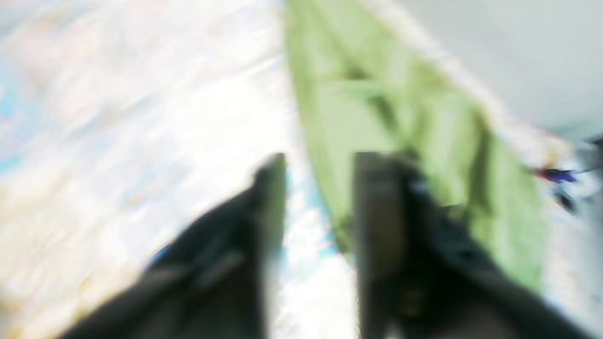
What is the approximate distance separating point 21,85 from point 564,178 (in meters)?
0.920

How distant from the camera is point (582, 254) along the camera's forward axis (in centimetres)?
89.3

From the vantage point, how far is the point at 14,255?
25.5cm

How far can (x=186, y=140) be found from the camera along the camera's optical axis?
1.155 feet

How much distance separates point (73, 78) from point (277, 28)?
0.212 m

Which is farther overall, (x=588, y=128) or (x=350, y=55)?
(x=588, y=128)

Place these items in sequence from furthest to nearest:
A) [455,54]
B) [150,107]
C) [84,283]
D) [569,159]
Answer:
[569,159] → [455,54] → [150,107] → [84,283]

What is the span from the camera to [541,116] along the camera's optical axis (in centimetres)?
84.4

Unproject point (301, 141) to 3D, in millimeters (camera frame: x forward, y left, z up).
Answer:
(437, -1, 25)

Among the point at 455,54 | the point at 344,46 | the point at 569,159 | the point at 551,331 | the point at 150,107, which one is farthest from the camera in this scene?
the point at 569,159

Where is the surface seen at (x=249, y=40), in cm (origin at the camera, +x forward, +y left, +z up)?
(43.5, 4.5, 11.5)

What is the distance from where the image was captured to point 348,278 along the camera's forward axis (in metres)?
0.415

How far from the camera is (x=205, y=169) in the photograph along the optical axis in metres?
0.354

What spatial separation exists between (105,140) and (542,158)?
2.658 feet

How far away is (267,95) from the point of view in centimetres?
42.6

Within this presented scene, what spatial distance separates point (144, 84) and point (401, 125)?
0.317 m

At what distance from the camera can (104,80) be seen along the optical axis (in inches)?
12.89

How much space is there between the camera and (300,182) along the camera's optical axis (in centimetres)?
41.7

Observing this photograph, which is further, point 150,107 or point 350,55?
point 350,55

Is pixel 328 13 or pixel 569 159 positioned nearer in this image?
pixel 328 13

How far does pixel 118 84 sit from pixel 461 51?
1.804 feet

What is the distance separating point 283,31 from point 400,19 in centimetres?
24.1

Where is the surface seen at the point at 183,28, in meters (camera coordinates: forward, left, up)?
(0.388, 0.092, 0.111)
